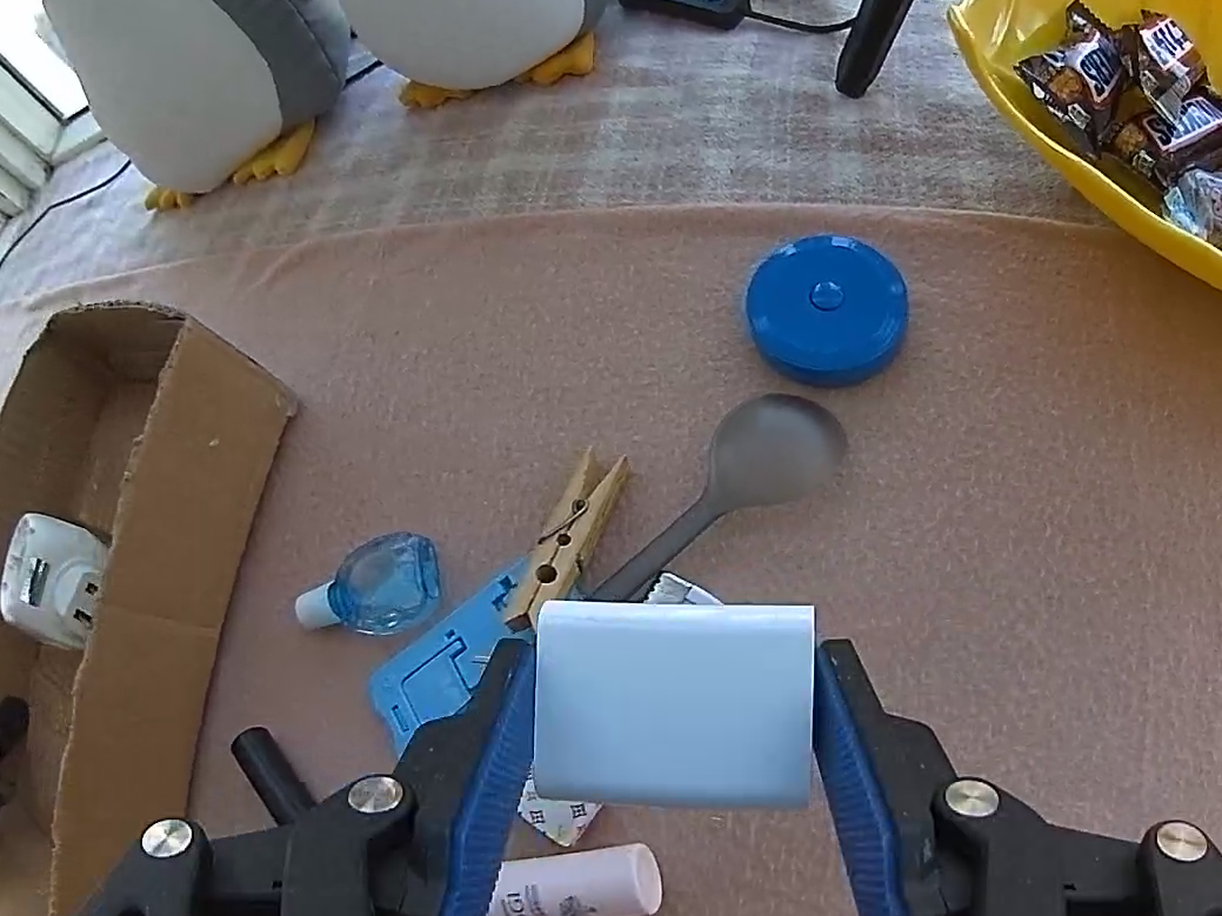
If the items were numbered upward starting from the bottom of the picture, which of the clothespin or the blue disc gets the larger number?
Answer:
The blue disc
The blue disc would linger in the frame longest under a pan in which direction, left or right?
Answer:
Right
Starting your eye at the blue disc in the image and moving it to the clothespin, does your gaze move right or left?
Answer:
Left
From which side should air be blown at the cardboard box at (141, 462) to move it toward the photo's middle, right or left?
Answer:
Left
